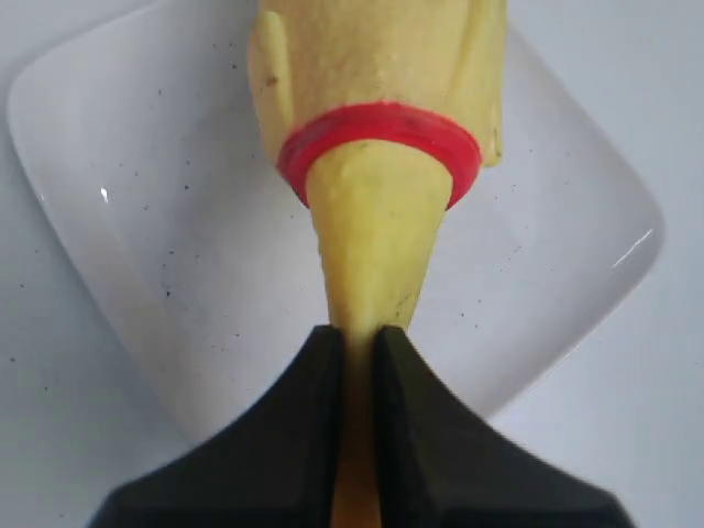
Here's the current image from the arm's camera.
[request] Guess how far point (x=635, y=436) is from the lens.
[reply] 25.5 centimetres from the camera.
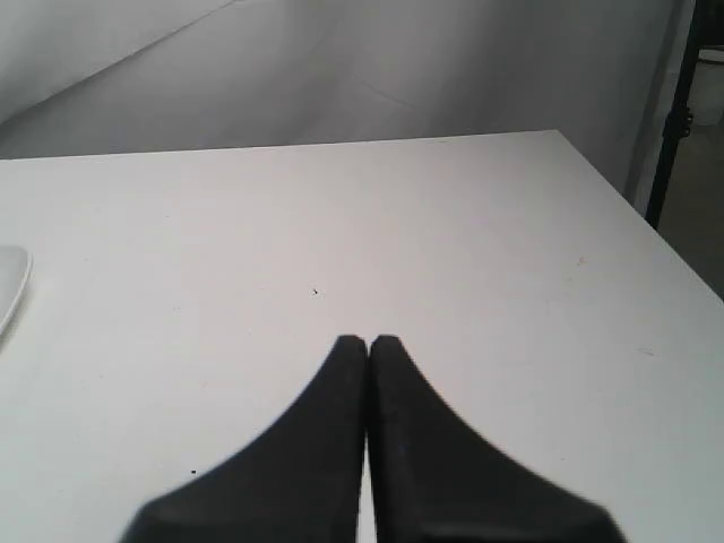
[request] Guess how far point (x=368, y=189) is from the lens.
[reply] 57.5 centimetres from the camera.
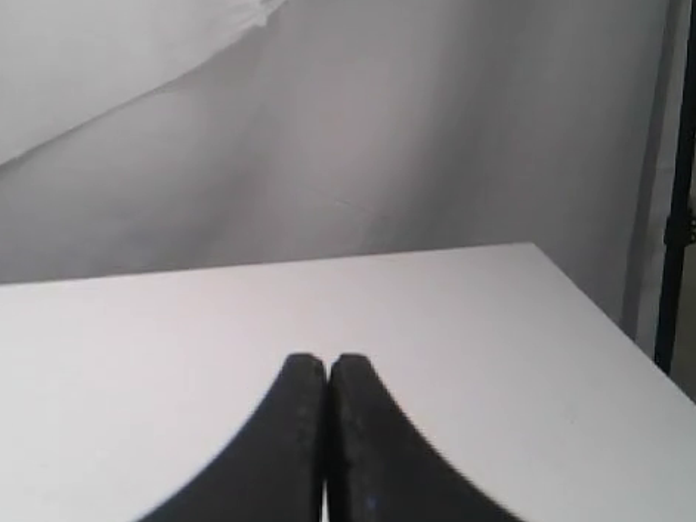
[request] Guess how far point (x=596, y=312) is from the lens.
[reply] 60.9 centimetres from the camera.
